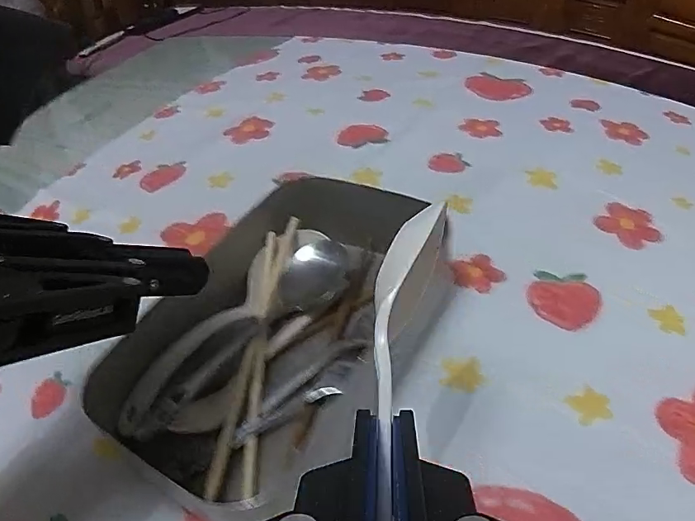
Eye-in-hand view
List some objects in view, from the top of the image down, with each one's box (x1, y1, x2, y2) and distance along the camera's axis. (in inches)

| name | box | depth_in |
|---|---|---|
| wooden chopstick | [229, 217, 298, 500] | 12.6 |
| wooden chopstick | [203, 231, 277, 501] | 9.3 |
| metal spoon | [234, 339, 370, 447] | 10.6 |

